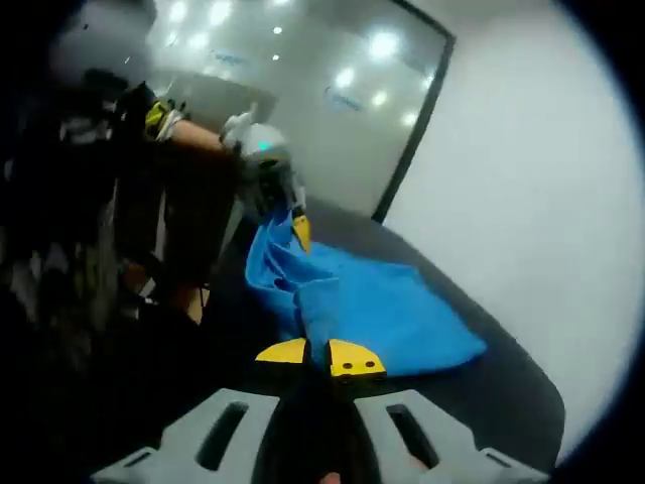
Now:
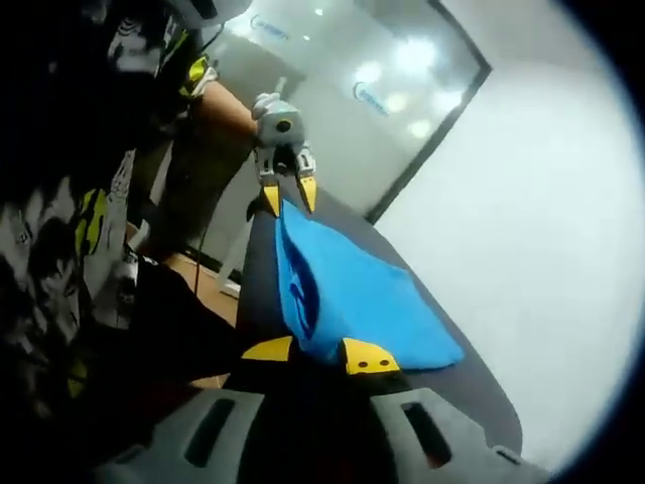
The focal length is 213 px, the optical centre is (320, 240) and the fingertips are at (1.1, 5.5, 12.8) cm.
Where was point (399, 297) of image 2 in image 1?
[404, 296]
